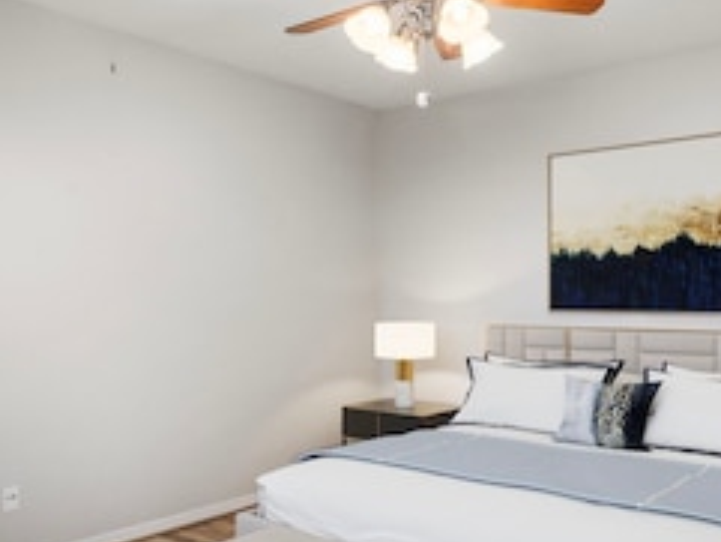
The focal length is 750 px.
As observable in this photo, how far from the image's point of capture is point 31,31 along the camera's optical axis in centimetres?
393

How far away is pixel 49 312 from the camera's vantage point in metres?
3.97

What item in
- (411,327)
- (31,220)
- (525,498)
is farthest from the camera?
(411,327)

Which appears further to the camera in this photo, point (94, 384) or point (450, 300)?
point (450, 300)

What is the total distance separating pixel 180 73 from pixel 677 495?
353 cm

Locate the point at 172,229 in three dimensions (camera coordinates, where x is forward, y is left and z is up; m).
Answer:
(4.48, 1.07, 0.24)

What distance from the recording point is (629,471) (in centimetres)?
286

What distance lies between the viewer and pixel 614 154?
4.47 metres

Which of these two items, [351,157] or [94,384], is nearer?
[94,384]

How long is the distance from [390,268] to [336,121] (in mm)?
1151

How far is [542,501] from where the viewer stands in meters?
2.57

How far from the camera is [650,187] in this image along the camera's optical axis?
4.32m

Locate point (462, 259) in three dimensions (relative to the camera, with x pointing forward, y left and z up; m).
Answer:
(5.24, -0.75, 0.08)

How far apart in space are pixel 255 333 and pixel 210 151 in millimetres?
1185

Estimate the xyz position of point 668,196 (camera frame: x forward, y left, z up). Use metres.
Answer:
(4.25, -1.82, 0.43)

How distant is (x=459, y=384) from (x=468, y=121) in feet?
6.08

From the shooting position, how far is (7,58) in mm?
3837

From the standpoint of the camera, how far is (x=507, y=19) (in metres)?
3.83

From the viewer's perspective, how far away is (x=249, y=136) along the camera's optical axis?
4.89 meters

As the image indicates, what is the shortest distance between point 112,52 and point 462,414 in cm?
274

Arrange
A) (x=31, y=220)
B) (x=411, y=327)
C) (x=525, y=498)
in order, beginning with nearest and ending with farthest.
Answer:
1. (x=525, y=498)
2. (x=31, y=220)
3. (x=411, y=327)

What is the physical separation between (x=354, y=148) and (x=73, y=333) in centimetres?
248
